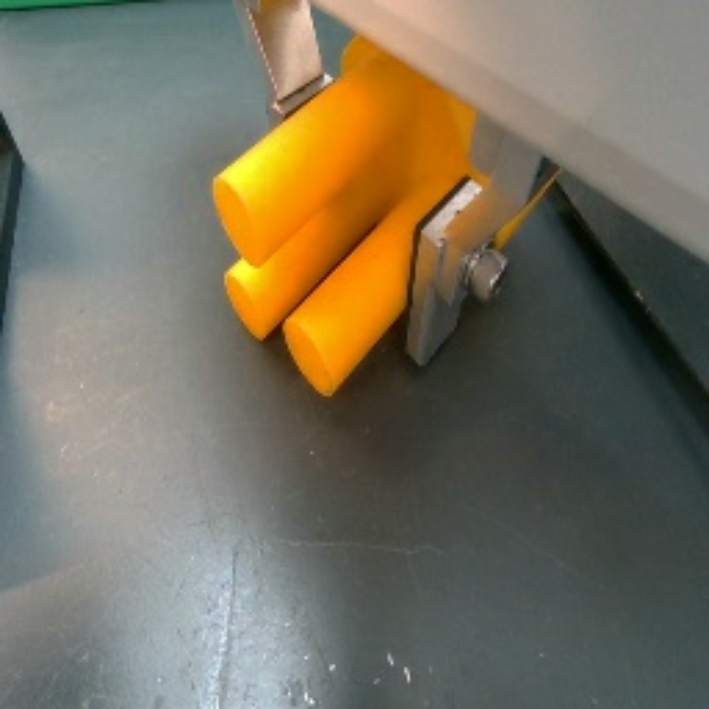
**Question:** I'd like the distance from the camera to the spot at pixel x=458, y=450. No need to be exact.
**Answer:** Maybe 13 centimetres.

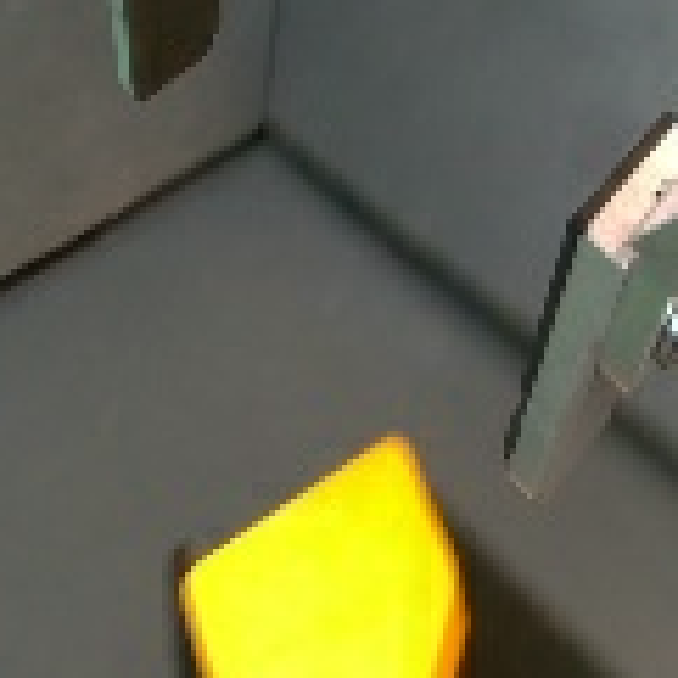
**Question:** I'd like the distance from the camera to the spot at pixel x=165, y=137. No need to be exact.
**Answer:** Maybe 49 centimetres.

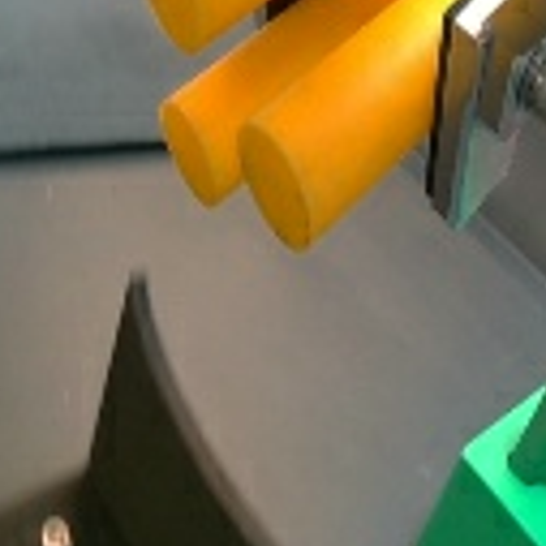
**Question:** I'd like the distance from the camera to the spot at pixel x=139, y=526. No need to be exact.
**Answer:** Maybe 25 centimetres.

